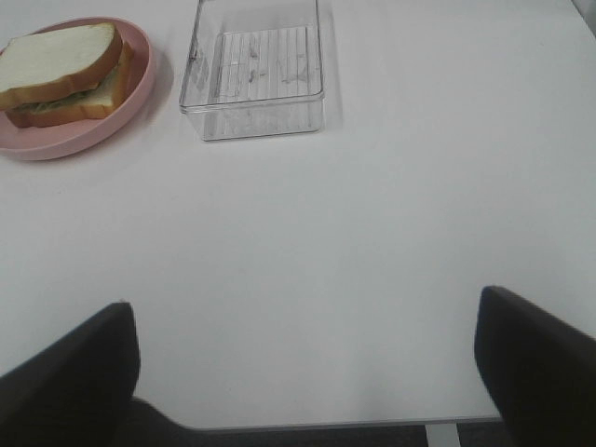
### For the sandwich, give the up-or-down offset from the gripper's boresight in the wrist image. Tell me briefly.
Just 2.7 cm up.

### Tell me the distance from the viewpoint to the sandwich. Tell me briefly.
Approximately 45.8 cm.

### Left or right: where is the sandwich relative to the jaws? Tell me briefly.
Looks like left.

